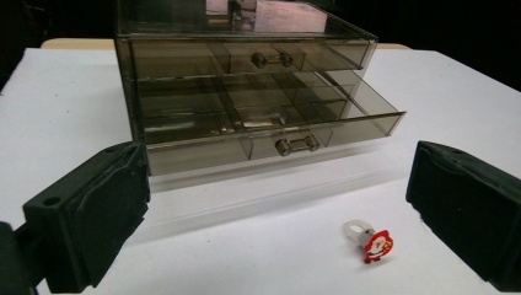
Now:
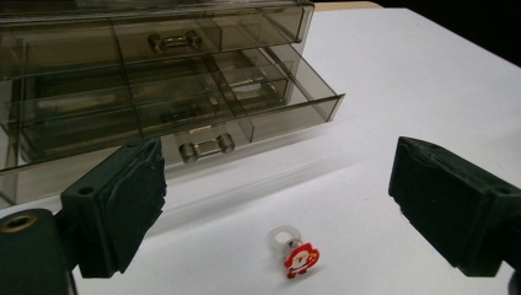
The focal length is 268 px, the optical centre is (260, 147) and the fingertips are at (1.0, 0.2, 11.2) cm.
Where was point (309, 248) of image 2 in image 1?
[386, 235]
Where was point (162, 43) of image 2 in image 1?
[264, 59]
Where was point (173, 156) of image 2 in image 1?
[267, 150]
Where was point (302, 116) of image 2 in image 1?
[369, 127]
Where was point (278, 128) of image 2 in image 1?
[345, 138]
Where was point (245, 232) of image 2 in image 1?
[322, 223]
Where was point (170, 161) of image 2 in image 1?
[263, 155]
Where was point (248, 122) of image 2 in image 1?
[327, 127]
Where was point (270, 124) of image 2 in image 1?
[341, 133]
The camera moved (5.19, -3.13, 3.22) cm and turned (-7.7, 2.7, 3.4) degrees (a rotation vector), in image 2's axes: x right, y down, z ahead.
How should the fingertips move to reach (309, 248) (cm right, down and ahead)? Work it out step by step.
Match in image 1: (386, 235)
Lens distortion: small
Without the rotation = (386, 235) rotated by (7.7, -2.7, -3.4) degrees = (371, 188)
Disparity in x = 371 − 309 = 62 px
Pixels from centre = 371 − 260 = 111 px
Depth = (focal length × move right − pixels from centre × move ahead) ÷ disparity = (268 × 5.19 − 111 × 3.22) ÷ 62 = (1390.92 − 357.42) ÷ 62 = 1033.5 ÷ 62 = 16.7 cm
Right of the camera = (x − centre x) × depth ÷ focal length = (309 − 260) × 16.7 ÷ 268 = 3.1 cm
Down from the camera = (y − centre y) × depth ÷ focal length = (248 − 147) × 16.7 ÷ 268 = 6.3 cm
From the fingertips = (right, down, depth) − fingertips = (3.1, 6.3, 16.7) − (1.0, 0.2, 11.2) = (2.1, 6.1, 5.5) cm
Between the fingers? no
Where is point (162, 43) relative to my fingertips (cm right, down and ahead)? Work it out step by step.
Match in image 1: (264, 59)
Lens distortion: small
Without the rotation = (264, 59) rotated by (7.7, -2.7, -3.4) degrees = (245, 17)
Disparity in x = 245 − 162 = 83 px
Pixels from centre = 245 − 260 = -15 px
Depth = (focal length × move right − pixels from centre × move ahead) ÷ disparity = (268 × 5.19 − (-15) × 3.22) ÷ 83 = (1390.92 − (-48.3)) ÷ 83 = 1439.22 ÷ 83 = 17.3 cm
Right of the camera = (x − centre x) × depth ÷ focal length = (162 − 260) × 17.3 ÷ 268 = -6.3 cm
Down from the camera = (y − centre y) × depth ÷ focal length = (43 − 147) × 17.3 ÷ 268 = -6.7 cm
From the fingertips = (right, down, depth) − fingertips = (-6.3, -6.7, 17.3) − (1.0, 0.2, 11.2) = (-7.3, -6.9, 6.1) cm
Between the fingers? no
